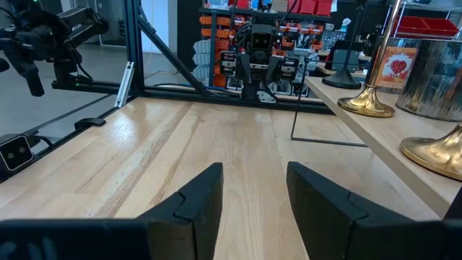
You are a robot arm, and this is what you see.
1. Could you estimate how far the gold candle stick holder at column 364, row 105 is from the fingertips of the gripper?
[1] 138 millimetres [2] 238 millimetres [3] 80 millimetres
2
